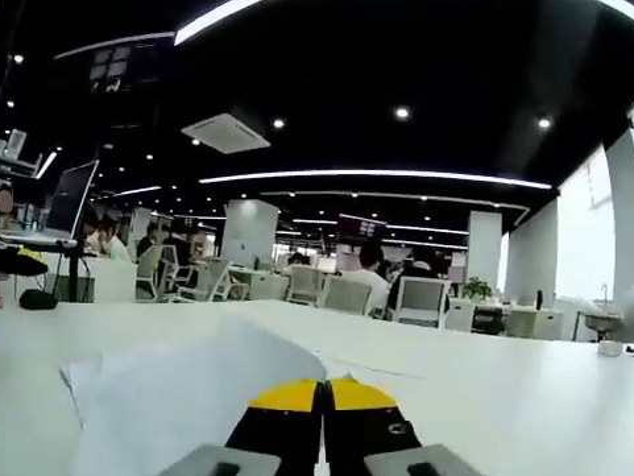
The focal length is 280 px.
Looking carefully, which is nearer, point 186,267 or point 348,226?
point 348,226

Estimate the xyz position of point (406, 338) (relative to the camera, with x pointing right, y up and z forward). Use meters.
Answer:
(0.267, -0.296, 0.758)

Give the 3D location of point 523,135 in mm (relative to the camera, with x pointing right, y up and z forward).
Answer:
(2573, 1346, 2596)

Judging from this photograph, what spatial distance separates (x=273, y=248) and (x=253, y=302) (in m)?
4.639

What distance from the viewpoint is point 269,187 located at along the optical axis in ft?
17.863

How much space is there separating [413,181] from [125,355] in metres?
5.281

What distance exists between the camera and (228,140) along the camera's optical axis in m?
3.559

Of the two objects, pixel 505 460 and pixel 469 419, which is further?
pixel 469 419

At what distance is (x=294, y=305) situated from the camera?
1.199m

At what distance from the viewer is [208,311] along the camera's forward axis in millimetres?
760

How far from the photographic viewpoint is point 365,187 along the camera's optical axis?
523.2 centimetres

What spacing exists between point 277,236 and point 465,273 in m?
4.040

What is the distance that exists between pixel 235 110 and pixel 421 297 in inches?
113.93

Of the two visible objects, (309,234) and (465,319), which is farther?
(309,234)

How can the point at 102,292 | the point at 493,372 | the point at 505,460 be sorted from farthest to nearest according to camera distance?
the point at 102,292 → the point at 493,372 → the point at 505,460

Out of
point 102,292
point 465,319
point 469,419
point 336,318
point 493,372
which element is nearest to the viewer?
point 469,419

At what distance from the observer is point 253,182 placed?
5.355 metres

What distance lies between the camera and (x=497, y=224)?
5045 millimetres

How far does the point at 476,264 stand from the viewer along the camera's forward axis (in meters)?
5.092

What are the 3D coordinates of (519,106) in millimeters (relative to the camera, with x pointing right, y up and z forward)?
(2191, 1491, 2176)

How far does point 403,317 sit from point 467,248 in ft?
12.511

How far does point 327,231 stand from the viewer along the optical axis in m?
5.564

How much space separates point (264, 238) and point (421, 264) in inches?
151.82
